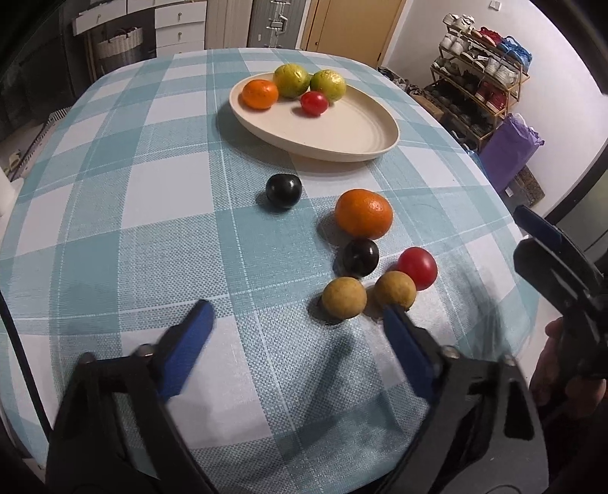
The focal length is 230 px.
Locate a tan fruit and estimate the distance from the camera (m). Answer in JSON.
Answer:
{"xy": [344, 297], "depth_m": 0.124}

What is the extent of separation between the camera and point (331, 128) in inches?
9.58

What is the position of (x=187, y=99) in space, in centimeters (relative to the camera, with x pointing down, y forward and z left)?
(-18.1, 24.2, 14.4)

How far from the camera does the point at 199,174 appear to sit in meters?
0.177

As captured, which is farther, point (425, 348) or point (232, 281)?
point (232, 281)

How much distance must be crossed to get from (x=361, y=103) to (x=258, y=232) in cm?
24.9

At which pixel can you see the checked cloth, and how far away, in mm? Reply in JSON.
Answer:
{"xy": [114, 228], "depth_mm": 137}

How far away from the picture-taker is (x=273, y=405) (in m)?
0.104

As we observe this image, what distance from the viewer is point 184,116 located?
220mm

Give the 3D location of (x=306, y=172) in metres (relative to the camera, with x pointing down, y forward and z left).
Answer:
(-0.058, 0.201, -0.007)

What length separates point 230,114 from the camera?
0.232 metres

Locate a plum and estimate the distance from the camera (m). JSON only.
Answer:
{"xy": [283, 190], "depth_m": 0.160}

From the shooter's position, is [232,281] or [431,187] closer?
[232,281]

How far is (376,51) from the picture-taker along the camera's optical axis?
180.3 cm

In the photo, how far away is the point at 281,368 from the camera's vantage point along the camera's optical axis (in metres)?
0.117

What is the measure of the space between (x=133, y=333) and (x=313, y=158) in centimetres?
19.1

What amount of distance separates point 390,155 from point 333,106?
10.3 centimetres

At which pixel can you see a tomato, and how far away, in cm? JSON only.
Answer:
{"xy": [417, 267], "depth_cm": 14.3}

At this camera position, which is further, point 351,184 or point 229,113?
point 229,113

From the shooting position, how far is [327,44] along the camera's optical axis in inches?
66.27

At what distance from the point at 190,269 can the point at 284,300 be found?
63 mm
